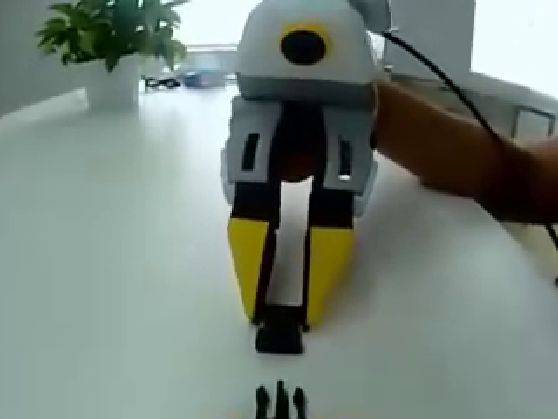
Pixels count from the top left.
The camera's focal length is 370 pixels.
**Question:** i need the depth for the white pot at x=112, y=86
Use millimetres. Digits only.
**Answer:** 762

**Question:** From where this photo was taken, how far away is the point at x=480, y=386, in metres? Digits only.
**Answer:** 0.137

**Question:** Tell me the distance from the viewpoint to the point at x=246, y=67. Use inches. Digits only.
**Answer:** 7.2

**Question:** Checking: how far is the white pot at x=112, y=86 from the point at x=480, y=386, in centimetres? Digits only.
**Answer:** 86.7

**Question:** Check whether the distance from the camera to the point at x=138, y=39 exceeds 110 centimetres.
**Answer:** No.

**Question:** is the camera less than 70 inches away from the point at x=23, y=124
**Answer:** Yes.

